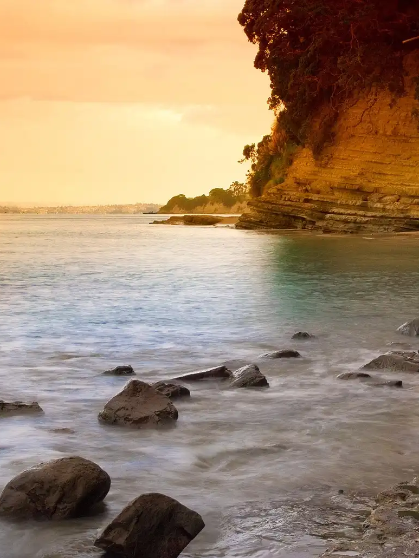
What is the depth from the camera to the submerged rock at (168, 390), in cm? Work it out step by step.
Opposite edges: (154, 383), (188, 396)
Actual size across the view ≈ 32.4 cm
Apparent size = sqrt((188 - 154)^2 + (396 - 383)^2) = 36 px
Focal length ≈ 730 px
Distance = focal length * actual size / apparent size = 730 * 32.4 / 36 = 657.0 cm
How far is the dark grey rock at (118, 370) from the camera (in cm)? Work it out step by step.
Opposite edges: (101, 373), (134, 371)
Actual size across the view ≈ 35.2 cm
Apparent size = sqrt((134 - 101)^2 + (373 - 371)^2) = 33 px
Distance = focal length * actual size / apparent size = 730 * 35.2 / 33 = 778.7 cm
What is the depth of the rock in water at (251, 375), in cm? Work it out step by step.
Opposite edges: (229, 384), (268, 383)
Actual size across the view ≈ 38.0 cm
Apparent size = sqrt((268 - 229)^2 + (384 - 383)^2) = 39 px
Distance = focal length * actual size / apparent size = 730 * 38.0 / 39 = 711.3 cm
